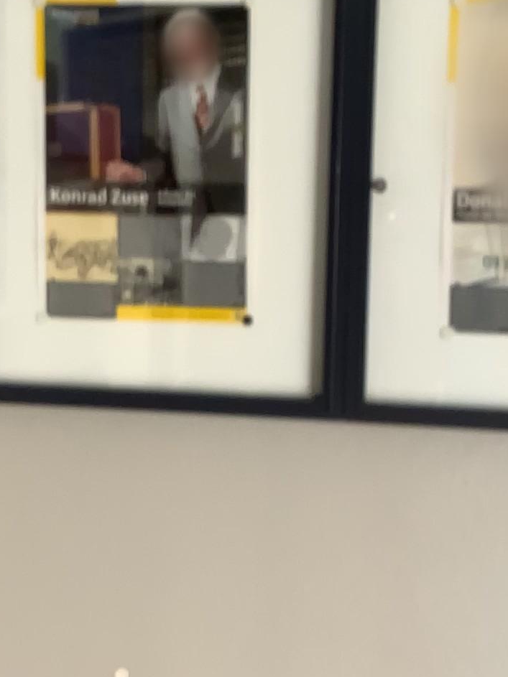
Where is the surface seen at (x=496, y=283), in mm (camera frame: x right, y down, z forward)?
(559, -127, 2684)

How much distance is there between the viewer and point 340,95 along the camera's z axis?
2.62 meters

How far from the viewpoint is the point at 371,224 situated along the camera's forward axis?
2656 mm

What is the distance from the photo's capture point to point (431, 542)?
2.81 metres

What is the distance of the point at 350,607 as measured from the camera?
9.37 ft

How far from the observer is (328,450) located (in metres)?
2.81

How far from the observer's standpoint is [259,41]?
2695mm

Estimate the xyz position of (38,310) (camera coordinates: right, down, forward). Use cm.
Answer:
(-53, -7, 286)

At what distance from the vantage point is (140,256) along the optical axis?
111 inches

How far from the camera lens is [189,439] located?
2.86 metres

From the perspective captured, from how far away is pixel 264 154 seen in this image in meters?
2.73

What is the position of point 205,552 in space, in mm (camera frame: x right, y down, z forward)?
(-119, 524, 2895)
